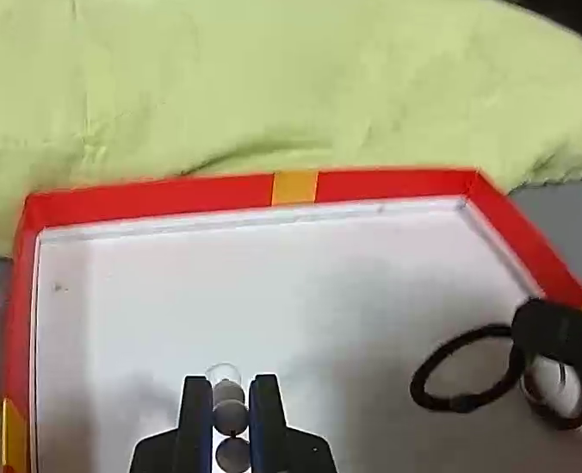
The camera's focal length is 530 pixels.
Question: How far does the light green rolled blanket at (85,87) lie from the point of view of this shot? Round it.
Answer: Estimated at 23 cm.

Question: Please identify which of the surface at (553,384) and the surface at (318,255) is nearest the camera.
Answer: The surface at (553,384) sits closer.

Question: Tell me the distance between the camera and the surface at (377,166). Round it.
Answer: 30 cm.

